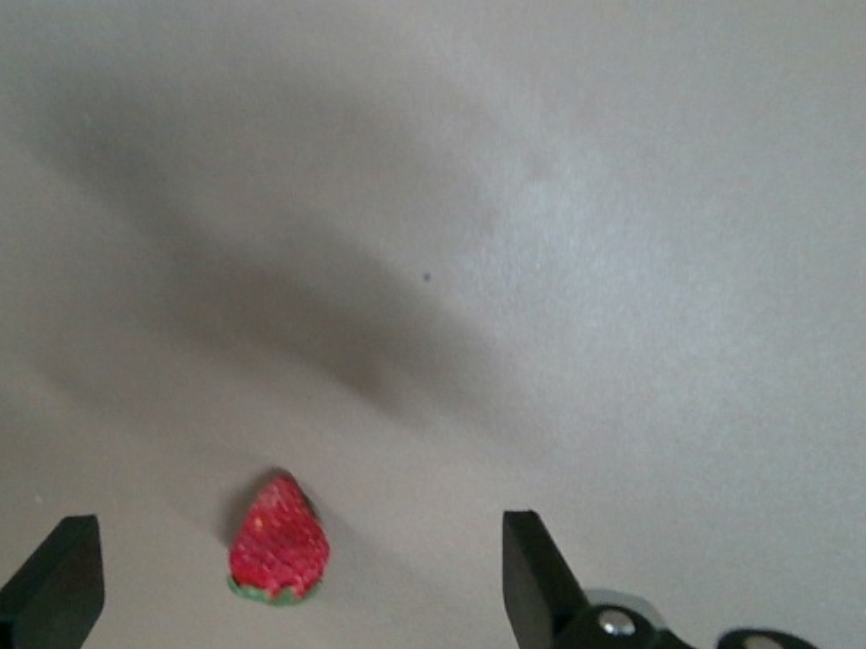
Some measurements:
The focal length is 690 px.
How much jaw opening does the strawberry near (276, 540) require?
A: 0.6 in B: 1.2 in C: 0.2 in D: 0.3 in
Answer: B: 1.2 in
